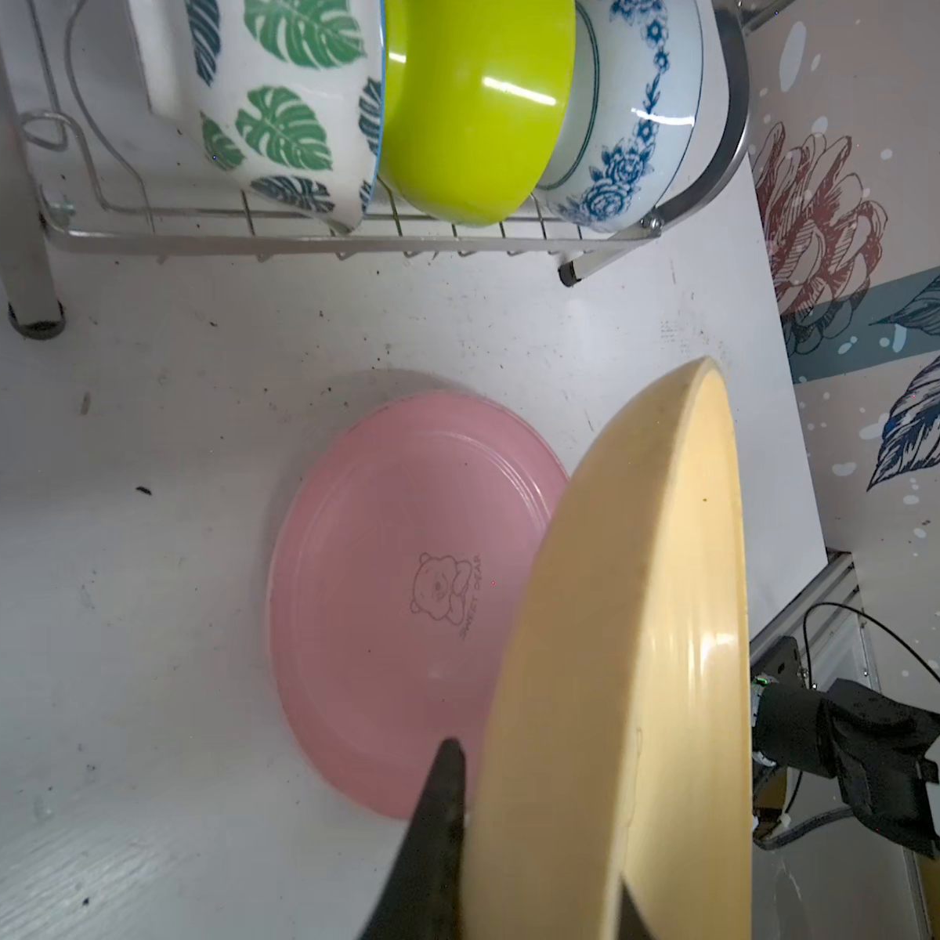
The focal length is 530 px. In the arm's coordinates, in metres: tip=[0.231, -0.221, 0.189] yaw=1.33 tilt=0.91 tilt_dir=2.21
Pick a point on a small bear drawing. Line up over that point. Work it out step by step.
Small bear drawing: pixel (442, 582)
Where the gripper would land: (232, 647)
Gap right in the image ≈ 0.103 m
Gap up in the image ≈ 0.024 m
Image right, in the arm's axes = (cos(yaw), sin(yaw)) = (cos(1.33), sin(1.33)) = (0.238, 0.971)
Image up, in the arm's axes = (-sin(yaw), cos(yaw)) = (-0.971, 0.238)
Move = gap right * image right + gap up * image up = 0.103 * (0.238, 0.971) + 0.024 * (-0.971, 0.238) = (0.001, 0.106) m
Target = tip + move = (0.231, -0.221) + (0.001, 0.106) = (0.232, -0.115) m
Distance to move = sqrt(0.001^2 + 0.106^2) = 0.106 m
Already lined up (within 0.02 m)? 0.106 >= 0.02, so no
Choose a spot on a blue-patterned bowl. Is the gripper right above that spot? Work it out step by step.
Blue-patterned bowl: pixel (635, 89)
Where the gripper would land: (232, 647)
Gap right in the image ≈ 0.111 m
Gap up in the image ≈ 0.225 m
Image right, in the arm's axes = (cos(yaw), sin(yaw)) = (cos(1.33), sin(1.33)) = (0.238, 0.971)
Image up, in the arm's axes = (-sin(yaw), cos(yaw)) = (-0.971, 0.238)
Move = gap right * image right + gap up * image up = 0.111 * (0.238, 0.971) + 0.225 * (-0.971, 0.238) = (-0.192, 0.161) m
Target = tip + move = (0.231, -0.221) + (-0.192, 0.161) = (0.039, -0.060) m
Distance to move = sqrt((-0.192)^2 + 0.161^2) = 0.251 m
Lined up (within 0.02 m)? 0.251 >= 0.02, so no
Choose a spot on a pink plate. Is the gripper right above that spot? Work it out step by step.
Pink plate: pixel (416, 523)
Where the gripper would land: (232, 647)
Gap right in the image ≈ 0.086 m
Gap up in the image ≈ 0.054 m
Image right, in the arm's axes = (cos(yaw), sin(yaw)) = (cos(1.33), sin(1.33)) = (0.238, 0.971)
Image up, in the arm's axes = (-sin(yaw), cos(yaw)) = (-0.971, 0.238)
Move = gap right * image right + gap up * image up = 0.086 * (0.238, 0.971) + 0.054 * (-0.971, 0.238) = (-0.032, 0.096) m
Target = tip + move = (0.231, -0.221) + (-0.032, 0.096) = (0.199, -0.125) m
Distance to move = sqrt((-0.032)^2 + 0.096^2) = 0.101 m
Lined up (within 0.02 m)? 0.101 >= 0.02, so no
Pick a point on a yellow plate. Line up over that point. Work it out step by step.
Yellow plate: pixel (614, 788)
Where the gripper would land: (232, 647)
Gap right in the image ≈ -0.017 m, ignoring height (the point only appears right of the landing spot because of the viewpoint)
Gap up in the image ≈ 0.011 m, ignoring height (the point only appears below the landing spot because of the viewpoint)
Image right, in the arm's axes = (cos(yaw), sin(yaw)) = (cos(1.33), sin(1.33)) = (0.238, 0.971)
Image up, in the arm's axes = (-sin(yaw), cos(yaw)) = (-0.971, 0.238)
Move = gap right * image right + gap up * image up = -0.017 * (0.238, 0.971) + 0.011 * (-0.971, 0.238) = (-0.015, -0.014) m
Target = tip + move = (0.231, -0.221) + (-0.015, -0.014) = (0.216, -0.235) m
Distance to move = sqrt((-0.015)^2 + (-0.014)^2) = 0.021 m
Already lined up (within 0.02 m)? 0.021 >= 0.02, so no
